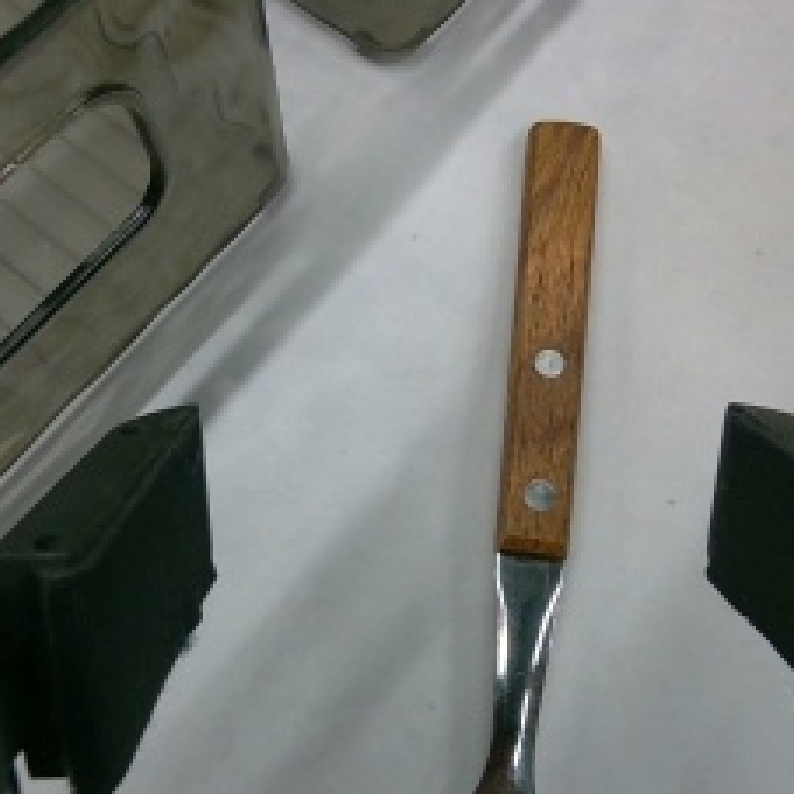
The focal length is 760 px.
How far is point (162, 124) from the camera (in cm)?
12.5
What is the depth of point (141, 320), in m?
0.157
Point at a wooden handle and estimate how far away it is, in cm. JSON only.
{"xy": [543, 379], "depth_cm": 14.9}
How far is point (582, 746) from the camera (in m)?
0.138
